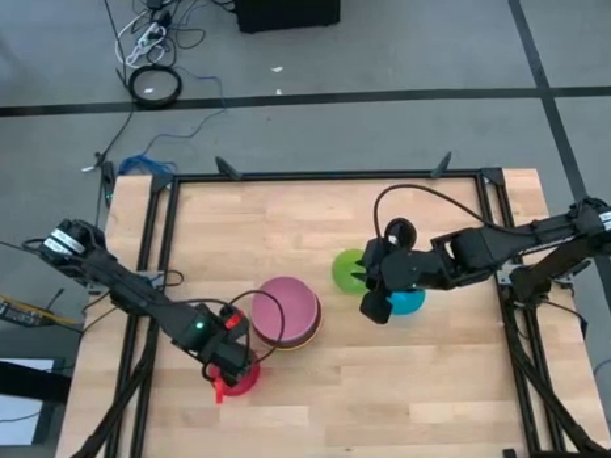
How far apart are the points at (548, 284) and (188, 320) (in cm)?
72.8
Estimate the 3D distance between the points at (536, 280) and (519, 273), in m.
0.038
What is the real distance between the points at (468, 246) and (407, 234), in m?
0.161
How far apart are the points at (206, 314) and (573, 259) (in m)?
0.666
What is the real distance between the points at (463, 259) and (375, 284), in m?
0.175
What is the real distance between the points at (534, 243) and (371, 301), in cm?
26.8
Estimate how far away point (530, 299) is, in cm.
91.4
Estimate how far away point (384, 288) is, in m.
0.735
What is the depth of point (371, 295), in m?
0.712
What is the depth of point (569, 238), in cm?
62.7
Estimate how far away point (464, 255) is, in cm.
62.3
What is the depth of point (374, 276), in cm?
68.1
